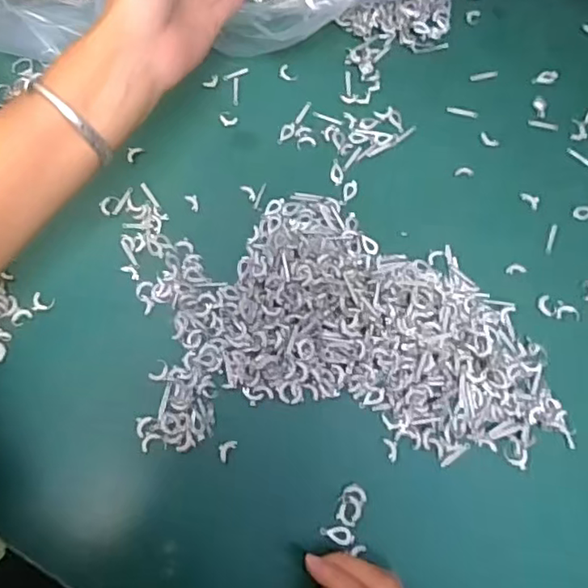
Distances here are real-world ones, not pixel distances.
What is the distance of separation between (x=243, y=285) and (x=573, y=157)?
280mm

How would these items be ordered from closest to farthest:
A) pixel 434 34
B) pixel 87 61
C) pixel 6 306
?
pixel 87 61 → pixel 6 306 → pixel 434 34

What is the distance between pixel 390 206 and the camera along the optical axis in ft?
1.479

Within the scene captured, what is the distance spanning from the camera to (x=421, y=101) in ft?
1.549

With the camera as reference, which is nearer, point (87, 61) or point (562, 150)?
point (87, 61)

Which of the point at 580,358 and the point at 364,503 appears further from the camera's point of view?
the point at 580,358

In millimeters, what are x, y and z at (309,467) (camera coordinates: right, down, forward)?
(5, 105, 406)

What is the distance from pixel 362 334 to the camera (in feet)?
1.359

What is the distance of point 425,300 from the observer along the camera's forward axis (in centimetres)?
43.0

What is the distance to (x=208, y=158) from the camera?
431mm

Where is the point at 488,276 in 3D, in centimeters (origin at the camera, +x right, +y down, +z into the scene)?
(13.5, -1.8, 45.3)

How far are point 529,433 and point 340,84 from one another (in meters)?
0.279

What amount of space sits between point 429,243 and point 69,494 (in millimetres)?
298

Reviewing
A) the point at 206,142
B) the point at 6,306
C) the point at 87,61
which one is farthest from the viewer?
the point at 206,142

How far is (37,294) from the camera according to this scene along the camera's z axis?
391mm

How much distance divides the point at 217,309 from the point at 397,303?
0.122 metres

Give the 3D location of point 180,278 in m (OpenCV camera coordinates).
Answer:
(-0.081, -0.012, 0.409)

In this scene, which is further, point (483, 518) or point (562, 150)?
point (562, 150)

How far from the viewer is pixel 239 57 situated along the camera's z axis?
437 millimetres

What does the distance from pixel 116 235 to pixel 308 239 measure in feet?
0.455

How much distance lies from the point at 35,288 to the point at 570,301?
376 mm

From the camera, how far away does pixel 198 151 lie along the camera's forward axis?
431 mm

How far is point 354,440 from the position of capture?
0.413 m
